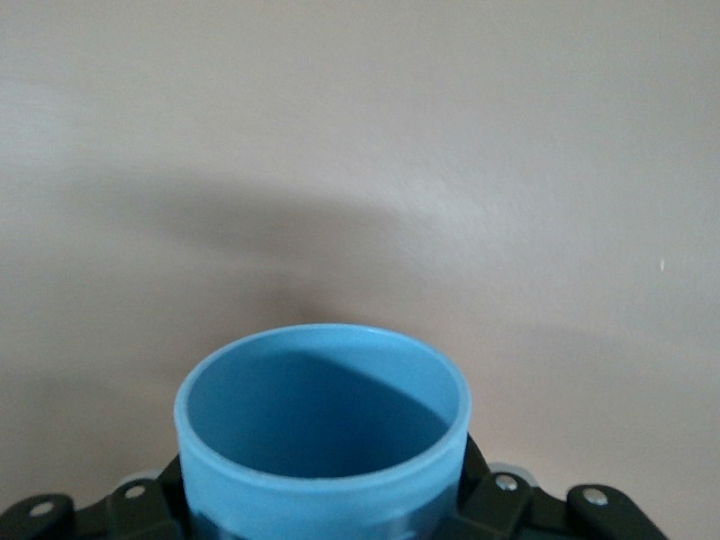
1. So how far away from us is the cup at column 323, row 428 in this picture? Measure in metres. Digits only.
0.159
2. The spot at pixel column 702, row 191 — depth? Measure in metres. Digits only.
0.282
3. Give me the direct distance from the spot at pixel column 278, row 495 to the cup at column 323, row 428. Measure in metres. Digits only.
0.074
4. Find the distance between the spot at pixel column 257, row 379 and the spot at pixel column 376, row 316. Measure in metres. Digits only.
0.155
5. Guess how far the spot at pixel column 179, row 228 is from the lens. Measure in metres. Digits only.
0.285
